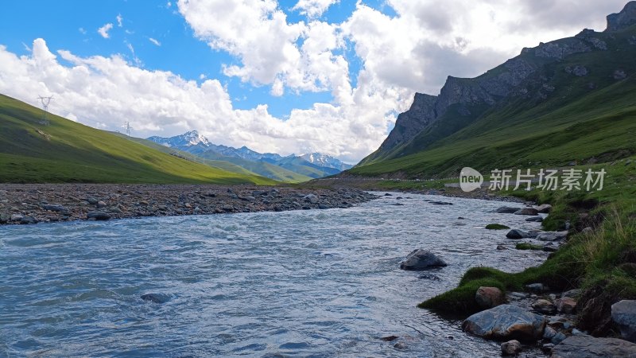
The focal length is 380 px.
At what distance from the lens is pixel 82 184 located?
7762cm

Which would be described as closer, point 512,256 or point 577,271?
point 577,271

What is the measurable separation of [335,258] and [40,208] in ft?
102

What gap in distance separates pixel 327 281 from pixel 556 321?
916 centimetres

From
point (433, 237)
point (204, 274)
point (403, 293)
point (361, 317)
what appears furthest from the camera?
point (433, 237)

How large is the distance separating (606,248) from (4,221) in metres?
40.3

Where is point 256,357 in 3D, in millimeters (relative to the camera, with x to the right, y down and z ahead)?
(-1634, 4733, 10141)

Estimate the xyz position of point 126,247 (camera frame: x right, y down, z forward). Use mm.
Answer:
(-12261, 4392, 24422)

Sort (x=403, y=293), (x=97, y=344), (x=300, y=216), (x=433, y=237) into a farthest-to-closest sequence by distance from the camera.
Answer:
(x=300, y=216) > (x=433, y=237) > (x=403, y=293) > (x=97, y=344)

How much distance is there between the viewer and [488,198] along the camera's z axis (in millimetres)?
71625

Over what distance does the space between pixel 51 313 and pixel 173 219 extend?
86.9 ft

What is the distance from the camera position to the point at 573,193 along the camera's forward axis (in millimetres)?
37406

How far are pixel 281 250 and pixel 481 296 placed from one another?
14106 mm

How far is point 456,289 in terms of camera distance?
1420 cm

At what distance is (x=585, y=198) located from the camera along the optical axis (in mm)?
32656

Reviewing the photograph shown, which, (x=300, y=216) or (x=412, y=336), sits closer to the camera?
(x=412, y=336)

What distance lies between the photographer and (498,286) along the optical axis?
561 inches

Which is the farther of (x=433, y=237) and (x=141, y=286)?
(x=433, y=237)

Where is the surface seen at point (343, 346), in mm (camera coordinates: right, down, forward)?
(731, 4731, 10812)

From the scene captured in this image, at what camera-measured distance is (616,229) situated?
1414 centimetres

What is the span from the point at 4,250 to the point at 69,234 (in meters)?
6.10

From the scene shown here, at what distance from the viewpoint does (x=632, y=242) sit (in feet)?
41.8

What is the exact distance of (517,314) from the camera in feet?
36.9
